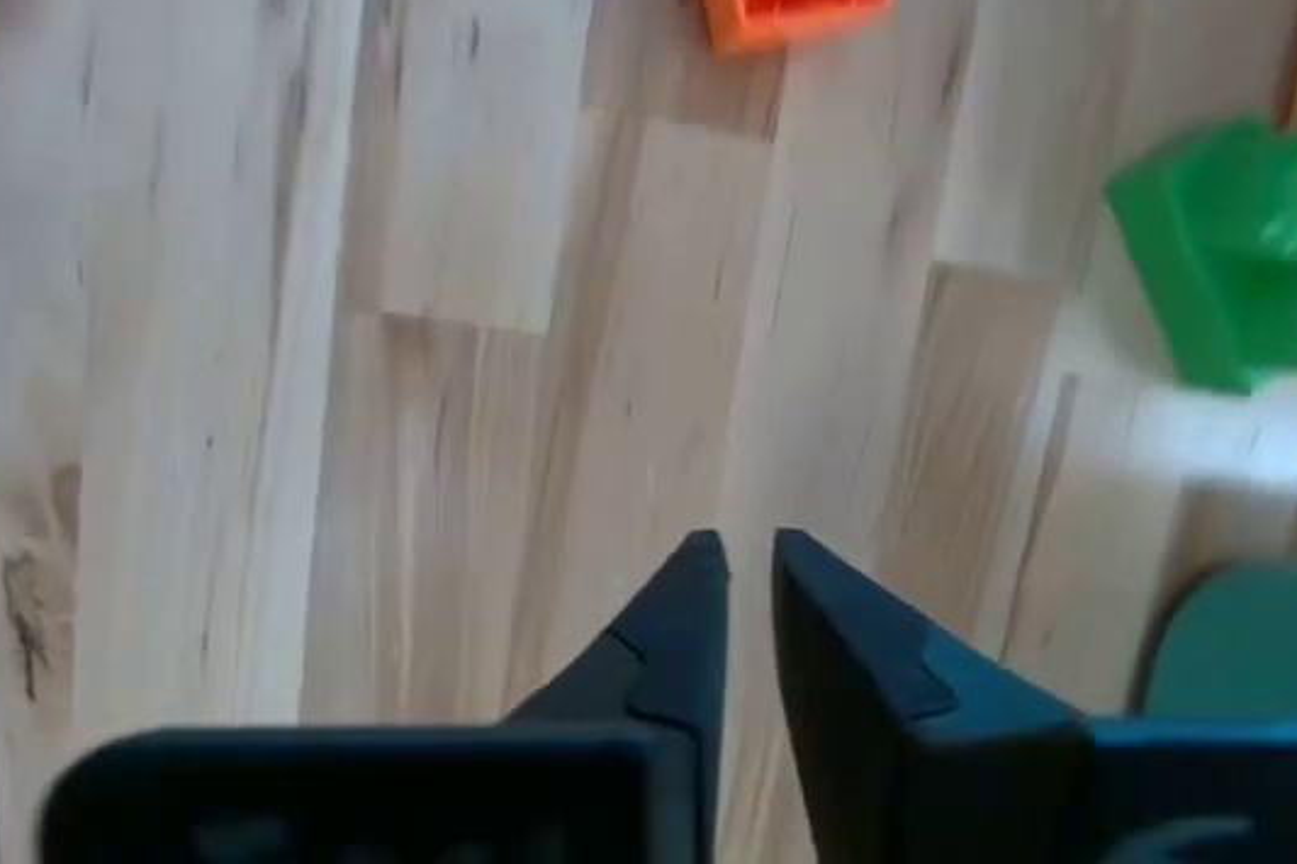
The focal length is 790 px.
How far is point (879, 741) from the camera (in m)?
0.063
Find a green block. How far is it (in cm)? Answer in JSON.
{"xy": [1232, 205], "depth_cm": 18.2}
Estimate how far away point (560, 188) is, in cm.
17.0
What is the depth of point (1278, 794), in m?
0.035
